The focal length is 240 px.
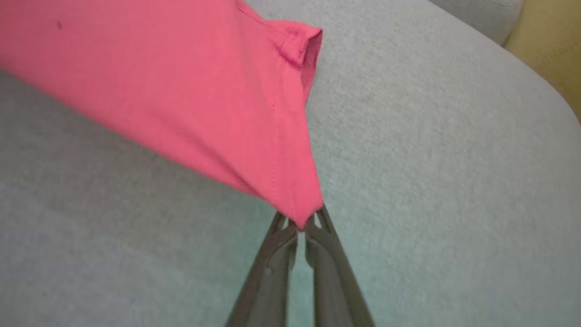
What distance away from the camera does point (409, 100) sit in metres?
0.218

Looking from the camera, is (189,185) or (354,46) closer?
(189,185)

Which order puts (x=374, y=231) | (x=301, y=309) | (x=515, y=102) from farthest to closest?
(x=515, y=102) > (x=374, y=231) > (x=301, y=309)

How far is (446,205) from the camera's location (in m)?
0.194

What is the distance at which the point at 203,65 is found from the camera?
13.3 cm

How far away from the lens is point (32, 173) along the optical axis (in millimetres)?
142

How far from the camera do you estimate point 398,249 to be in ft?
0.570

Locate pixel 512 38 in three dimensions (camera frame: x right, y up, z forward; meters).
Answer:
(0.373, 0.211, 0.389)

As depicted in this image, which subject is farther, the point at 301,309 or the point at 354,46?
the point at 354,46

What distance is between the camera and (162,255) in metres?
0.145

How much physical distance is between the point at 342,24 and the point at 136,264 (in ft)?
0.827

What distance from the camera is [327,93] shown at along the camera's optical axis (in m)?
0.198

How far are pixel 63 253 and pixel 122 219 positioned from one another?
0.125ft

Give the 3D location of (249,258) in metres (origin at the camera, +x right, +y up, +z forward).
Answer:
(-0.026, -0.061, 0.152)

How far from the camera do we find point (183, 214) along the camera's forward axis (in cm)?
15.1

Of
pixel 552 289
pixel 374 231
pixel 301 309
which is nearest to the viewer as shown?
pixel 301 309

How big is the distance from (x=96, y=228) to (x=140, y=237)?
0.026 metres

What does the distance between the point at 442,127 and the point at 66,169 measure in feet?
0.945

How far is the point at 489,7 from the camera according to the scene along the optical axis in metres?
0.371

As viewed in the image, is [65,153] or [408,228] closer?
[65,153]

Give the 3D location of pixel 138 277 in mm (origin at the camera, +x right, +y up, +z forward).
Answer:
(-92, -68, 141)

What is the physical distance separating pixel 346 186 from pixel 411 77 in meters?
0.133

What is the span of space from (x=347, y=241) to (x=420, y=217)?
0.067 m
